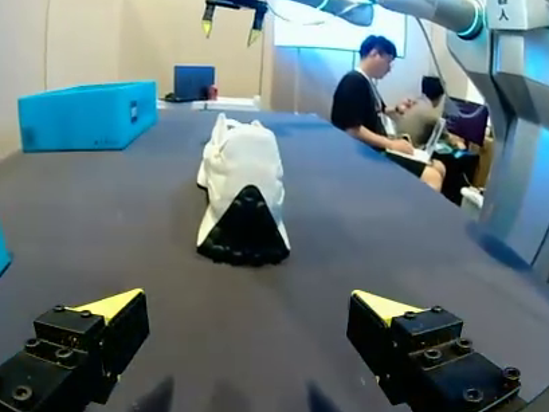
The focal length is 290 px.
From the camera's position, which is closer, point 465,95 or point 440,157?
point 440,157

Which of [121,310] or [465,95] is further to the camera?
[465,95]

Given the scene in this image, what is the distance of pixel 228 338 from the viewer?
18.4cm

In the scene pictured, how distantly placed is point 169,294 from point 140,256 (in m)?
0.062

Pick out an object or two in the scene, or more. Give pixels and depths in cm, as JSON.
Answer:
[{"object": "white shoe", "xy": [242, 196], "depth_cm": 23.2}]

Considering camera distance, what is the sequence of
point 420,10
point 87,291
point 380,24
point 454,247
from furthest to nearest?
point 380,24, point 420,10, point 454,247, point 87,291

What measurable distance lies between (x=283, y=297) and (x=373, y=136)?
1.390 metres

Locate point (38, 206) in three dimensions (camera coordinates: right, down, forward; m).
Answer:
(-0.331, 0.006, 0.298)

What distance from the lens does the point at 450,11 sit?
0.452 m

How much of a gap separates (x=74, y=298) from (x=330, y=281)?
0.226 meters

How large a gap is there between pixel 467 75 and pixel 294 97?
179.6 cm

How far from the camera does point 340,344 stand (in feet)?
0.615

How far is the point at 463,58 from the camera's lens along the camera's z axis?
0.567 meters

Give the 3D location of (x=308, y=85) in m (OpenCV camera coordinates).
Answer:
(0.291, -0.989, 2.186)

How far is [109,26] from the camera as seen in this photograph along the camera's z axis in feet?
6.720

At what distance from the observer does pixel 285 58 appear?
2130 mm

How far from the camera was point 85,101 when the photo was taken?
1.587ft

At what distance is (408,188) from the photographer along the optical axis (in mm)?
499
